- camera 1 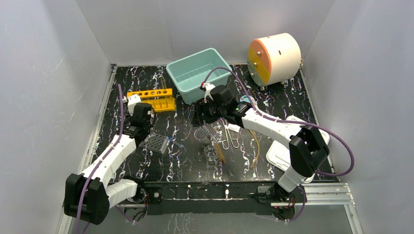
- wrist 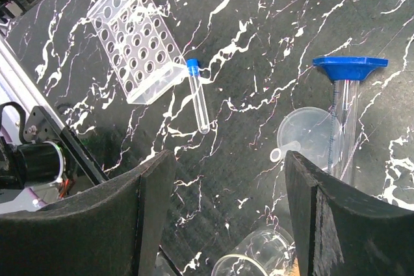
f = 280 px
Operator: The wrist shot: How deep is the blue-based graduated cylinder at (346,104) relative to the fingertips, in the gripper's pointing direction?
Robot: For the fingertips to be even with the blue-based graduated cylinder at (346,104), the arm must advance 78 mm.
